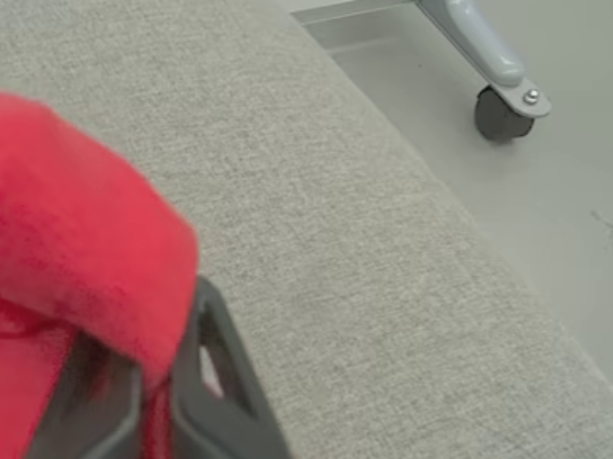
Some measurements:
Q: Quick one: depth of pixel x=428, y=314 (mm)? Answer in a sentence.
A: From the lens, pixel x=428, y=314 is about 264 millimeters away.
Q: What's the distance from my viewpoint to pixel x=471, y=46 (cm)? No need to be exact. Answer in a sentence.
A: Along the camera's viewing axis, pixel x=471, y=46 is 86 centimeters out.
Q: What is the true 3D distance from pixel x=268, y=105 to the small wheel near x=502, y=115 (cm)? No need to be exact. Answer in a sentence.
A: From pixel x=268, y=105 to the small wheel near x=502, y=115 it is 55 centimeters.
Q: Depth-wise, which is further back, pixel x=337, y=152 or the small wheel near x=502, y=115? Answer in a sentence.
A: Comparing pixel x=337, y=152 with the small wheel near x=502, y=115, the object at greater depth is the small wheel near x=502, y=115.
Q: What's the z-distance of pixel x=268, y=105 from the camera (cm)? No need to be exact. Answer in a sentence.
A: Along the camera's viewing axis, pixel x=268, y=105 is 31 centimeters out.
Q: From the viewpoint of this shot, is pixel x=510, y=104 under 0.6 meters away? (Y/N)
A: N
